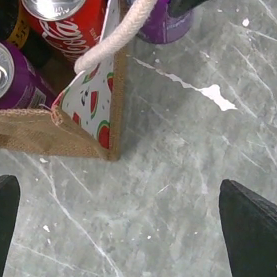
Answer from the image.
(1) Guess how far point (61, 276) is from the lens.
Solution: 0.377 m or so.
(2) How far does point (119, 18) sit from point (270, 132)?
Solution: Around 0.182 m, point to point.
(3) Can you tell how far point (181, 86) is from the camera?
Solution: 0.393 m from the camera.
